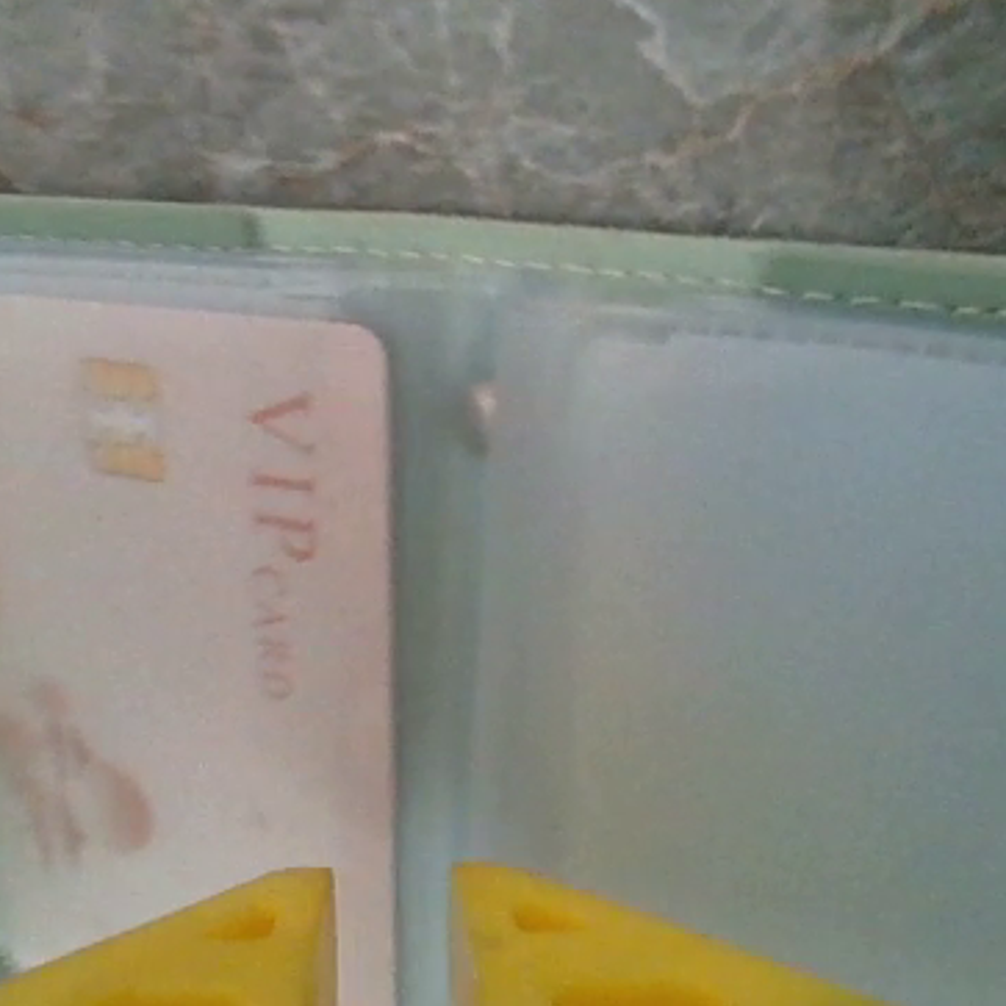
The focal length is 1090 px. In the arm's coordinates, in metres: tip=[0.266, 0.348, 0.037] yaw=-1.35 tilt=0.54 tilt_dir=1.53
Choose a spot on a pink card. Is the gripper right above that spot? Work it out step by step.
Pink card: at (178, 652)
Spot straight below the gripper: (478, 807)
Offset right in the image ≈ -0.035 m
Offset up in the image ≈ 0.009 m
Image right, in the arm's axes = (cos(yaw), sin(yaw)) = (cos(-1.35), sin(-1.35)) = (0.219, -0.976)
Image up, in the arm's axes = (-sin(yaw), cos(yaw)) = (0.976, 0.219)
Move = offset right * image right + offset up * image up = -0.035 * (0.219, -0.976) + 0.009 * (0.976, 0.219) = (0.001, 0.036) m
Goal = tip + move = (0.266, 0.348) + (0.001, 0.036) = (0.267, 0.384) m
Length of the move = sqrt(0.001^2 + 0.036^2) = 0.036 m
Lined up (within 0.02 m)? 0.036 >= 0.02, so no
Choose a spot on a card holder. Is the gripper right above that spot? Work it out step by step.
Card holder: at (929, 303)
Spot straight below the gripper: (478, 807)
Offset right in the image ≈ 0.034 m
Offset up in the image ≈ 0.052 m
Image right, in the arm's axes = (cos(yaw), sin(yaw)) = (cos(-1.35), sin(-1.35)) = (0.219, -0.976)
Image up, in the arm's axes = (-sin(yaw), cos(yaw)) = (0.976, 0.219)
Move = offset right * image right + offset up * image up = 0.034 * (0.219, -0.976) + 0.052 * (0.976, 0.219) = (0.058, -0.022) m
Goal = tip + move = (0.266, 0.348) + (0.058, -0.022) = (0.324, 0.326) m
Length of the move = sqrt(0.058^2 + (-0.022)^2) = 0.062 m
Lined up (within 0.02 m)? 0.062 >= 0.02, so no
